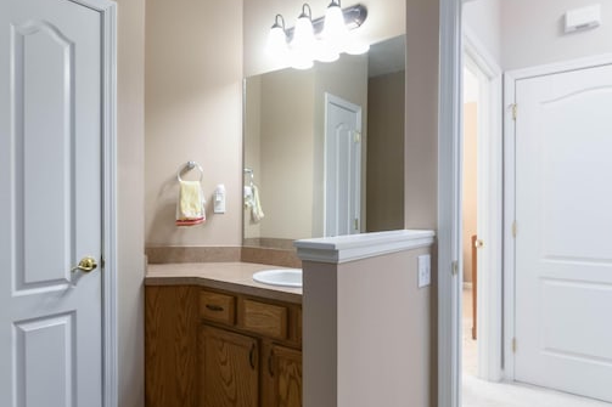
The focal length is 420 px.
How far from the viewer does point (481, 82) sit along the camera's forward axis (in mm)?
2968

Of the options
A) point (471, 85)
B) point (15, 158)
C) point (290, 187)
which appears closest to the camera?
point (15, 158)

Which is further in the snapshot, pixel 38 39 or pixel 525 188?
pixel 525 188

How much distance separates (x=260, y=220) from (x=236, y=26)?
132 cm

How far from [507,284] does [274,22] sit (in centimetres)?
235

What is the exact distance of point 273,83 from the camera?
269 cm

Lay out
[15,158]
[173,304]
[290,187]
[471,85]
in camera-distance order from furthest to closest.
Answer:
[471,85] → [290,187] → [173,304] → [15,158]

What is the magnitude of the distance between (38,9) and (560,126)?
295 cm

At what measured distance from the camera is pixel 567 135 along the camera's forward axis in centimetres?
276

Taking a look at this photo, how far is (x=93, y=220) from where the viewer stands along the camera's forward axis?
6.21 ft

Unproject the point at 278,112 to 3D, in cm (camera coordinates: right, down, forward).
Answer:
(-18, -58, 268)

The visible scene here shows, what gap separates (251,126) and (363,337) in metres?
1.84

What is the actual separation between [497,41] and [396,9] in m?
1.09

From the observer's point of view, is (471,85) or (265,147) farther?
(471,85)

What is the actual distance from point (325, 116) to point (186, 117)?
0.92 m

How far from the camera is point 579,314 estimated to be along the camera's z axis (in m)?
2.73

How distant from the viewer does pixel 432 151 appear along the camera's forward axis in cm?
173

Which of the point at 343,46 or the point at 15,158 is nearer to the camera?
the point at 15,158

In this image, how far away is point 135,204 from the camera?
2089 mm

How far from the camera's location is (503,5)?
2960mm

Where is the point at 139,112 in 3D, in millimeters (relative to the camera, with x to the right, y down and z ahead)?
(-846, -462, 2119)

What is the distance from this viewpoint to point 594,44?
268 centimetres

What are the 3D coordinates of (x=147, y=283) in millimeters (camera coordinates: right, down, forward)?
(-816, 414, 2148)
